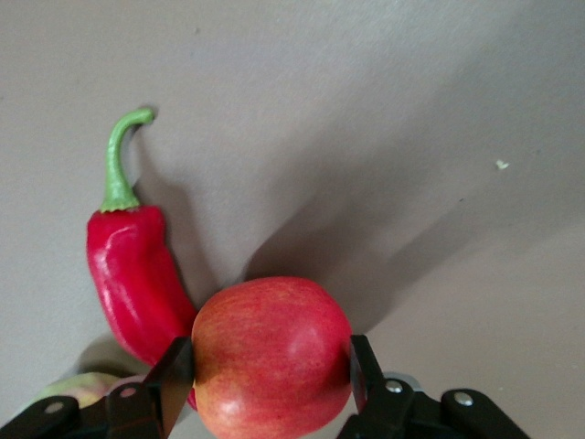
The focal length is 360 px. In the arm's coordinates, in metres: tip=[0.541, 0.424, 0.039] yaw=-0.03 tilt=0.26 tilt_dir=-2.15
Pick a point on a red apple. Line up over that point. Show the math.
Red apple: at (271, 354)
Going straight down, the gripper lands at: (271, 349)
Error right in the picture ≈ 0.005 m
Error up in the picture ≈ 0.016 m
Picture right, in the arm's axes = (cos(yaw), sin(yaw)) = (cos(-0.03), sin(-0.03)) = (1.000, -0.030)
Picture up, in the arm's axes = (-sin(yaw), cos(yaw)) = (0.030, 1.000)
Move = error right × picture right + error up × picture up = 0.005 × (1.000, -0.030) + 0.016 × (0.030, 1.000) = (0.005, 0.016) m
Target = tip + move = (0.541, 0.424) + (0.005, 0.016) = (0.546, 0.440) m
Length of the move = √(0.005² + 0.016²) = 0.017 m
Lined up to begin with (within 0.02 m)? 0.017 < 0.02, so yes
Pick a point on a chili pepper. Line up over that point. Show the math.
Chili pepper: at (132, 274)
Going straight down, the gripper lands at: (271, 349)
Error right in the picture ≈ -0.065 m
Error up in the picture ≈ 0.034 m
Picture right, in the arm's axes = (cos(yaw), sin(yaw)) = (cos(-0.03), sin(-0.03)) = (1.000, -0.030)
Picture up, in the arm's axes = (-sin(yaw), cos(yaw)) = (0.030, 1.000)
Move = error right × picture right + error up × picture up = -0.065 × (1.000, -0.030) + 0.034 × (0.030, 1.000) = (-0.064, 0.036) m
Target = tip + move = (0.541, 0.424) + (-0.064, 0.036) = (0.477, 0.460) m
Length of the move = √((-0.064)² + 0.036²) = 0.073 m
Lined up to begin with (within 0.02 m)? 0.073 ≥ 0.02, so no
